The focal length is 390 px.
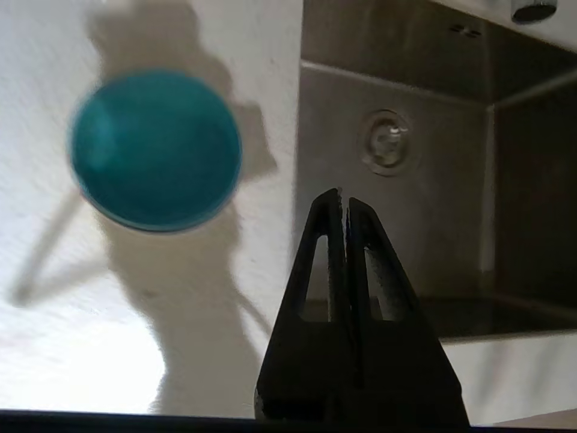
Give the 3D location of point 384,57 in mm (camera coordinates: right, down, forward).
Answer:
(150, -247, 602)

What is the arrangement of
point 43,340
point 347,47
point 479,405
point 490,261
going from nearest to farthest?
point 43,340 → point 479,405 → point 347,47 → point 490,261

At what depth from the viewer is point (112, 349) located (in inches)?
12.46

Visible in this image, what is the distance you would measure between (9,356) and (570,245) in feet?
2.332

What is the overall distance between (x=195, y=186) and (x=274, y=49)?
16.7 centimetres

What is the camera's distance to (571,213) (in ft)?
1.926

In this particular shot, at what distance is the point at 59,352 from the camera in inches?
11.99

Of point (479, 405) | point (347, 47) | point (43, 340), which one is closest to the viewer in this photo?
point (43, 340)

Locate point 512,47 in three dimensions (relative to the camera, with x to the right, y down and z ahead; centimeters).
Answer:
(33.0, -24.8, 55.9)

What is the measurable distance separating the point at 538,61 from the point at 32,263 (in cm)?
70.8

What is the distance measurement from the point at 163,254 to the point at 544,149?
0.635 m

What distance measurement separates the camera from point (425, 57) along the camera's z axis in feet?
1.962

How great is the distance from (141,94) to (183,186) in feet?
0.237

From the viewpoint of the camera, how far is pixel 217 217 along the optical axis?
0.347 meters

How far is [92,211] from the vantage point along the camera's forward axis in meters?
0.318

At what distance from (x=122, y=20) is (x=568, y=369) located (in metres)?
0.655

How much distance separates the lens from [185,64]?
1.133ft

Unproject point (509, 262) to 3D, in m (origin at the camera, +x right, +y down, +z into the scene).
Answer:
(0.394, 0.082, 0.675)

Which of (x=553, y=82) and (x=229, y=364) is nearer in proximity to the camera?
(x=229, y=364)

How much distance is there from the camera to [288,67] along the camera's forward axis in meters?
0.378

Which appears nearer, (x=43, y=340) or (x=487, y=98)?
(x=43, y=340)

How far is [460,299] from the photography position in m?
0.695

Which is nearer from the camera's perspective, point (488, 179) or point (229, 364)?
point (229, 364)
